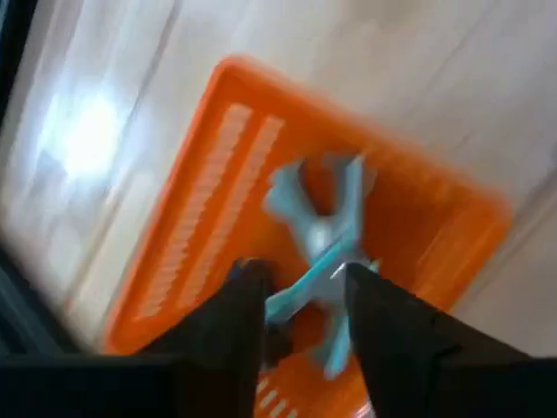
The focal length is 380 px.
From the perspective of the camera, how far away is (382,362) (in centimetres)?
7.8

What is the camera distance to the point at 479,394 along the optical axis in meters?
0.05

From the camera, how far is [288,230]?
0.21 meters

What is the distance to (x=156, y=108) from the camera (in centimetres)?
27.9

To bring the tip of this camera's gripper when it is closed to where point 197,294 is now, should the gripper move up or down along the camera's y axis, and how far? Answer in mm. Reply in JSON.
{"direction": "down", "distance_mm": 36}

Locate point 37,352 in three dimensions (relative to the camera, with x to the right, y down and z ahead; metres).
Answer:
(-0.226, 0.135, 0.344)

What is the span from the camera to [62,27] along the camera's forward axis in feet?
1.03

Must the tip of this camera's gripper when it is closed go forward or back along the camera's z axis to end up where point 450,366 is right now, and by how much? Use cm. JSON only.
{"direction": "back", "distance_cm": 5.5}

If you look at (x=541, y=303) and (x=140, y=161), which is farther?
(x=140, y=161)

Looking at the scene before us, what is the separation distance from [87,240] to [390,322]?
1.028ft

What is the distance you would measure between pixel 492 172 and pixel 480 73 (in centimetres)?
4.8

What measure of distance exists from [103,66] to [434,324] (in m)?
0.32

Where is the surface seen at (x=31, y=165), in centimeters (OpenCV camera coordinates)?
(-23.4, -4.1, 35.0)

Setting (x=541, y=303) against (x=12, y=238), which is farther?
(x=12, y=238)

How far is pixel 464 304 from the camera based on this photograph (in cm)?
19.1

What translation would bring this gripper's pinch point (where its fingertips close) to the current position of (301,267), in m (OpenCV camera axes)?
(0.005, 0.013, 0.101)

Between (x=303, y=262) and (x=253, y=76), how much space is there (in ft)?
0.38

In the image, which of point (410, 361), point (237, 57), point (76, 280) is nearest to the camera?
point (410, 361)

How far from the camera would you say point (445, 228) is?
18.9 centimetres

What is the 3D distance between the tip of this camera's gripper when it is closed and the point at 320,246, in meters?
0.08

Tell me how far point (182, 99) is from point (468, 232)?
0.20m

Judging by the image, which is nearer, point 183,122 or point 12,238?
point 183,122

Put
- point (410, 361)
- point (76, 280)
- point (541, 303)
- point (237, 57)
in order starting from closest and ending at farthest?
1. point (410, 361)
2. point (541, 303)
3. point (237, 57)
4. point (76, 280)

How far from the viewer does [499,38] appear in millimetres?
178

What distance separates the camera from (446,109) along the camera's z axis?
0.19 meters

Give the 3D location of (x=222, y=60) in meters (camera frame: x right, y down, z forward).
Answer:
(-0.037, -0.098, 0.249)

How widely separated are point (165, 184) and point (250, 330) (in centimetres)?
21.9
